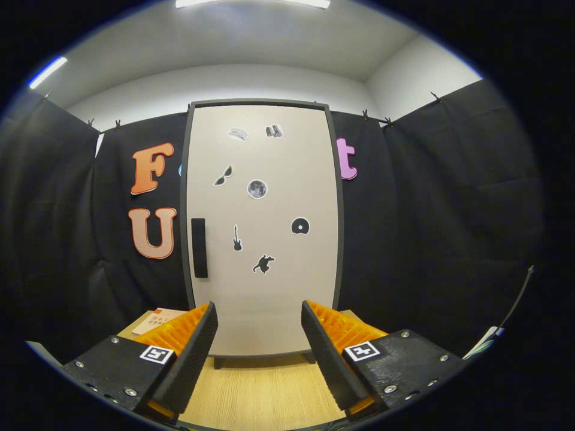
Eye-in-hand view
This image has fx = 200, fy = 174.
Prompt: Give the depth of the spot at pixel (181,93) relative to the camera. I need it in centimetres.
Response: 102.0

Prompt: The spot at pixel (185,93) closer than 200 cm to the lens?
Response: Yes.

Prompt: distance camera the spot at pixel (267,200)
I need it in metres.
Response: 0.415

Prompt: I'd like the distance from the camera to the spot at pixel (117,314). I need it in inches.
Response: 24.8

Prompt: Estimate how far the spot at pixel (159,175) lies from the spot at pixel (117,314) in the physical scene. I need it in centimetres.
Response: 93.3

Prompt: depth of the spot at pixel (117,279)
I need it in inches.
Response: 27.5

